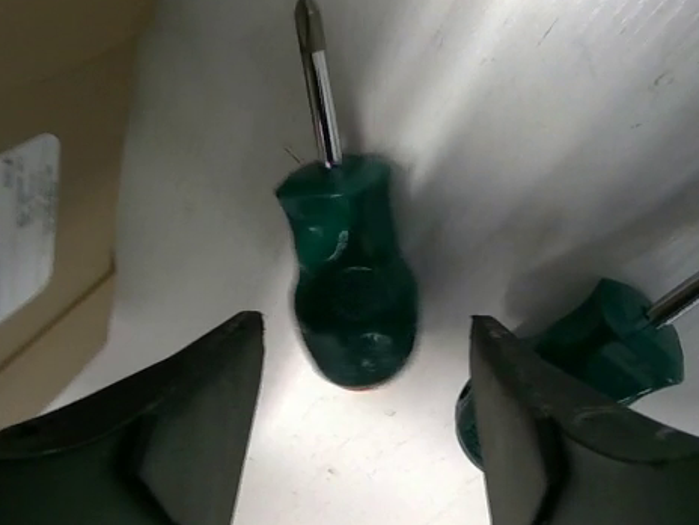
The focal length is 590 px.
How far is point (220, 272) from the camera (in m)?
0.20
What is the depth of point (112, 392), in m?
0.09
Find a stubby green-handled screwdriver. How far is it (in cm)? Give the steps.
Position in the image: (357, 303)
Edges: (295, 22), (374, 384)
Apparent span = √((374 − 295)² + (384 − 22)²) = 371 px
Real span ≈ 9.3 cm
Distance = focal length × real span ÷ apparent span = 590 × 9.3 ÷ 371 = 14.8 cm
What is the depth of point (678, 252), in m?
0.14
